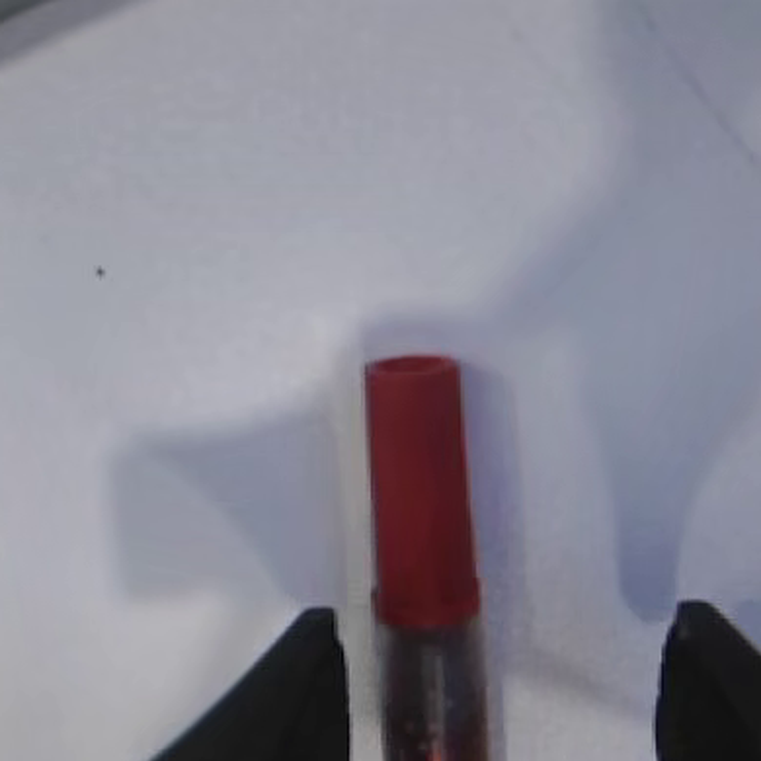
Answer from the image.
end effector move to the red glue located at (420, 508) (L/R, U/D, F/B) (millimetres): 9 left, 17 up, 2 forward
